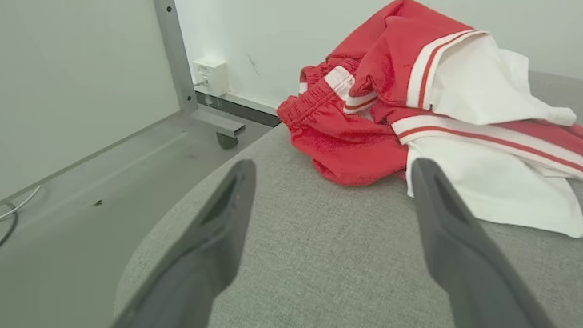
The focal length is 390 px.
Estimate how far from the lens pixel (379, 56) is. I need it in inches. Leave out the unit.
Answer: 11.9
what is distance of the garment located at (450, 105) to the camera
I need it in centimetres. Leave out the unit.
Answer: 28.3
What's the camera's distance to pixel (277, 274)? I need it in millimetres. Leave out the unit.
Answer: 252
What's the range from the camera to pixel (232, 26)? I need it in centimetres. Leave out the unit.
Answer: 98.9
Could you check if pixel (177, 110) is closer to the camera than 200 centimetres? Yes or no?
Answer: yes
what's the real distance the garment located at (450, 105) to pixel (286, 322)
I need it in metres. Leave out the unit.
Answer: 0.192
